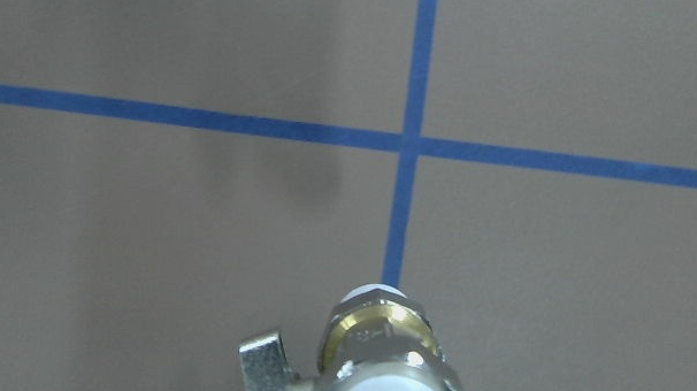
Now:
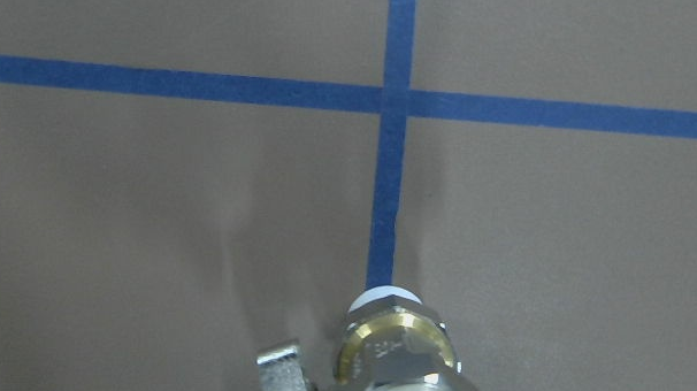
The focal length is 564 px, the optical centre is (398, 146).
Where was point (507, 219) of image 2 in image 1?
[489, 229]
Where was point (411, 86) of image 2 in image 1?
[424, 133]
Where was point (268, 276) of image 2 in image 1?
[316, 263]
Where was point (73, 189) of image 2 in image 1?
[181, 195]
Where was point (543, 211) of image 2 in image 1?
[515, 225]
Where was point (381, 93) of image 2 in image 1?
[400, 138]
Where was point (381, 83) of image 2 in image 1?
[401, 131]
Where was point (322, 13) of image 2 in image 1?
[364, 79]
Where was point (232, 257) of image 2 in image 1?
[292, 248]
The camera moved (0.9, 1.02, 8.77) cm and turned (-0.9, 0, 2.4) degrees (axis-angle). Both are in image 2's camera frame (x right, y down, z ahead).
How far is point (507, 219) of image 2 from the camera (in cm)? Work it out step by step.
In image 1: (489, 229)
Lens distortion: small
Corrected for the turn = (489, 229) rotated by (0.9, 0, -2.4) degrees = (492, 216)
Parallax in x = 492 - 507 = -15 px
Pixels from centre = 492 - 398 = 94 px
Depth = (focal length * move right - pixels from centre * move ahead) / parallax = (564 * 0.9 - 94 * 8.77) / (-15) = (507.6 - 824.38) / (-15) = -316.78 / (-15) = 21.1 cm
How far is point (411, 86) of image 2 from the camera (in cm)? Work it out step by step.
In image 1: (424, 133)
Lens distortion: small
Corrected for the turn = (424, 133) rotated by (0.9, 0, -2.4) degrees = (423, 123)
Parallax in y = 123 - 86 = 37 px
Pixels from centre = 123 - 146 = -23 px
Depth = (focal length * move down - pixels from centre * move ahead) / parallax = (564 * 1.02 - (-23) * 8.77) / 37 = (575.28 - (-201.71)) / 37 = 776.99 / 37 = 21.0 cm
